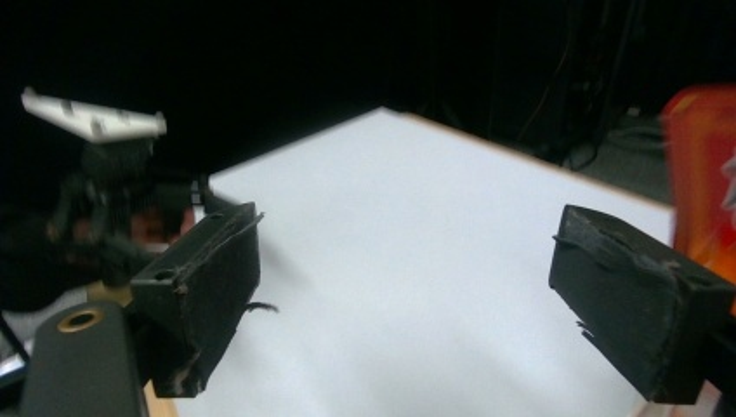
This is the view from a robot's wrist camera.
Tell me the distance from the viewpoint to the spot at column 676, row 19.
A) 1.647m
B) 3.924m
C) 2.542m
A)
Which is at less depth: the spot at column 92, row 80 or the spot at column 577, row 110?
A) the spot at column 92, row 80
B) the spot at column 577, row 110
A)
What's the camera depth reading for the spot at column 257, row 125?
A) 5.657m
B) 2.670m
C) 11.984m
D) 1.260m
D)
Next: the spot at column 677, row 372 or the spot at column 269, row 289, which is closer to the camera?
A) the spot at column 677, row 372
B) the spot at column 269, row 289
A)
